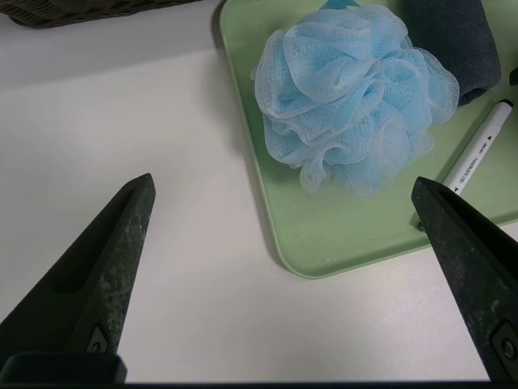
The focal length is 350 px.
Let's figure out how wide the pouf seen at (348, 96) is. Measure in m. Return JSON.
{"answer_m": 0.134}
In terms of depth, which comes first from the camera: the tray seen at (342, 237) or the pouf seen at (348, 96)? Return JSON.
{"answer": "pouf"}
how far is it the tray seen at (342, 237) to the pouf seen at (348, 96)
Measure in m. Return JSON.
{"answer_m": 0.144}
